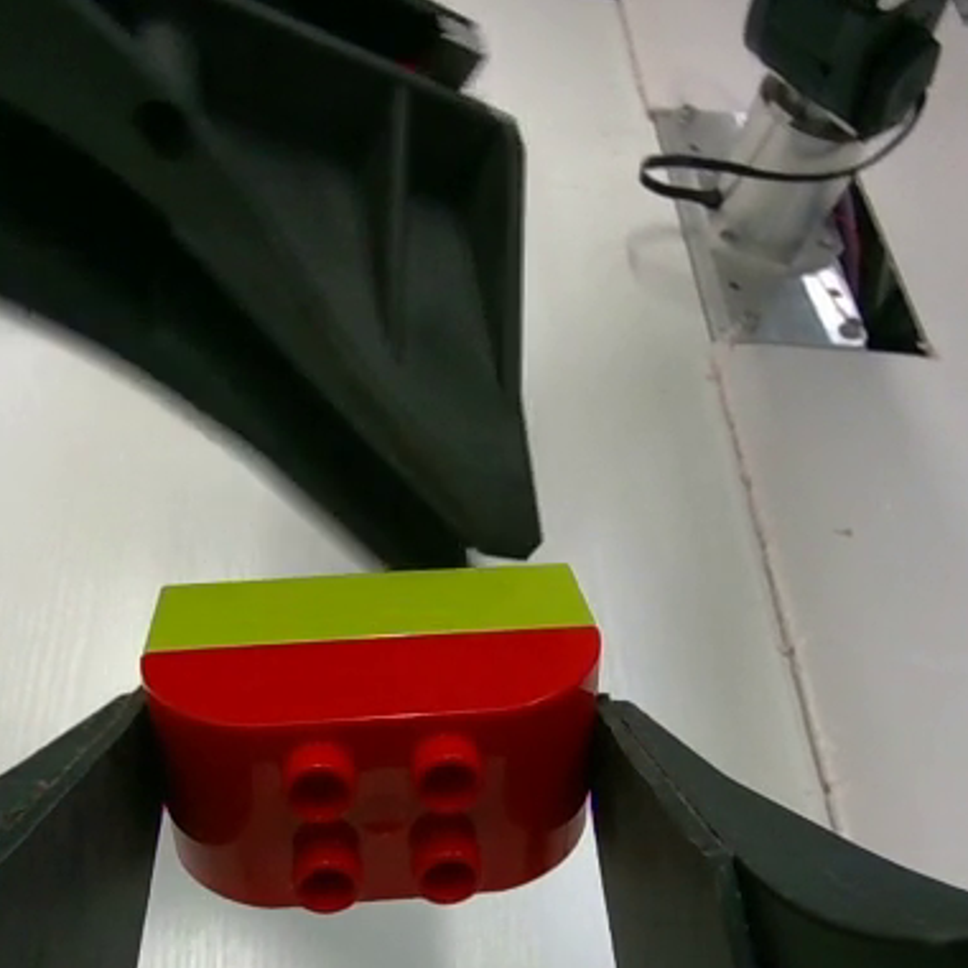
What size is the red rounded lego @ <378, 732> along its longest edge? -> It measures roughly 56 millimeters.
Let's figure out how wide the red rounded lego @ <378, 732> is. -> About 36 millimeters across.
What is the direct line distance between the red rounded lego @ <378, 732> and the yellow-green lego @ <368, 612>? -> Around 24 millimeters, point to point.
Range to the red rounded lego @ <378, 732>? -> Around 124 millimeters.
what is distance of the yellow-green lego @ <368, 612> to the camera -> It's roughly 143 millimeters from the lens.
